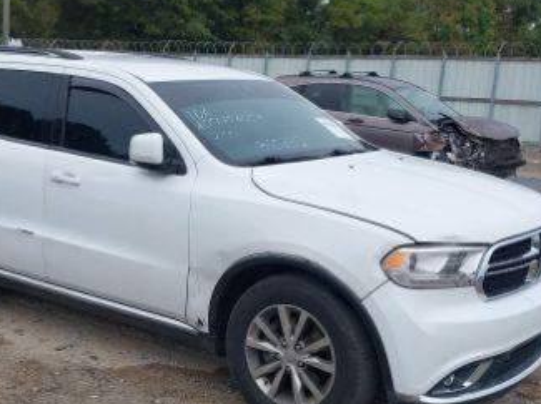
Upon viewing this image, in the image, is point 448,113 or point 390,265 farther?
point 448,113

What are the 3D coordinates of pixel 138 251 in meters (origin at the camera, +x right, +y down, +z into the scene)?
(-0.71, 0.27, 4.63)

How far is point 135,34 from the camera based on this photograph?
57276 mm

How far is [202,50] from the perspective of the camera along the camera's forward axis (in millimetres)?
34352

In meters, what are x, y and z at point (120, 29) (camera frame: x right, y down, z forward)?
(-9.95, -11.49, 57.33)

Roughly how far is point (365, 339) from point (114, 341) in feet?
6.83

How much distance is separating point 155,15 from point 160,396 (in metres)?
54.3

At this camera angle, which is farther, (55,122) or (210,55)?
(210,55)

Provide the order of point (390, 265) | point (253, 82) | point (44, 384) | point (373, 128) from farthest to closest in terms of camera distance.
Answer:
point (373, 128) > point (253, 82) > point (44, 384) > point (390, 265)

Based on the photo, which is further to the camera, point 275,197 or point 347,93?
point 347,93

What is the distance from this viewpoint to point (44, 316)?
5.89 meters

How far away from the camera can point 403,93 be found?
13.1 m

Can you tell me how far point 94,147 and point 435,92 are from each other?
63.3 feet

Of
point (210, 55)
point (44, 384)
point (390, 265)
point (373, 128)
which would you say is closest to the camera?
point (390, 265)

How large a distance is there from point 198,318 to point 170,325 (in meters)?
0.22

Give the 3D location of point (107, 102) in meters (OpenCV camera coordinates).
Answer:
(-0.94, -0.58, 4.98)

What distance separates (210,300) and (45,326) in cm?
179

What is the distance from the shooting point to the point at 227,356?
440 cm

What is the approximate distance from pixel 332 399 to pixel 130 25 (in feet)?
183

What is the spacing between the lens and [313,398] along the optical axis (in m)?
4.11

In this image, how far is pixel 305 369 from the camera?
4.12 m

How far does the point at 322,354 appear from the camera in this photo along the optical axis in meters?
4.07

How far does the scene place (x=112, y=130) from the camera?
16.1ft
